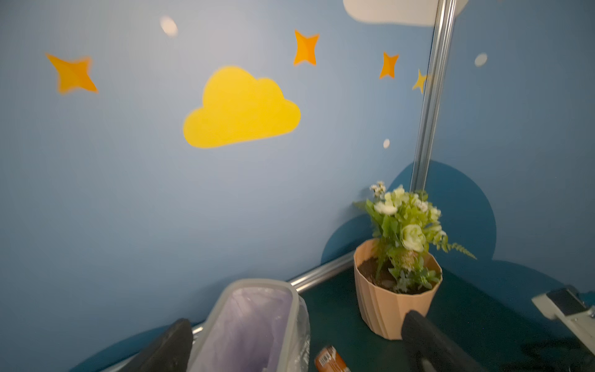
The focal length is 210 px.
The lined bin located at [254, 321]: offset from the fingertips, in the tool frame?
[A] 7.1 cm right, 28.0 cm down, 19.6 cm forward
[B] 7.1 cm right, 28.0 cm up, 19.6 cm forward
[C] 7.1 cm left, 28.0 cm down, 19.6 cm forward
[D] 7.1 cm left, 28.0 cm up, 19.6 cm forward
[C]

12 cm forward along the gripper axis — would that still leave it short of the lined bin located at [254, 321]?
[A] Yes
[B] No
[A]

